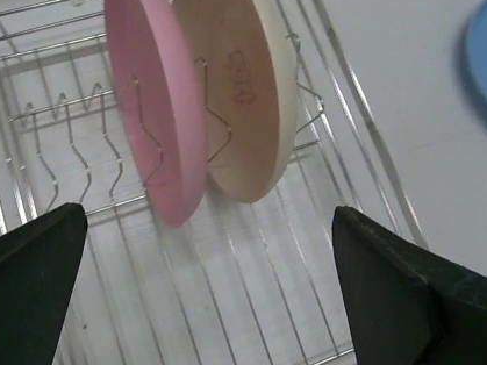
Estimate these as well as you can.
Q1. which way do i move the gripper sideways to line up with the pink plate at (x=157, y=41)? Format: JSON
A1. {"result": "left"}

Q2. From the camera's point of view, does the pink plate at (x=157, y=41) need to move closer or farther to get to the dish rack at (x=206, y=326)? Format: JSON
A2. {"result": "farther"}

Q3. Picture-wise, is the pink plate at (x=157, y=41) up or down from the dish rack at (x=206, y=326)? Format: JSON
A3. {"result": "up"}

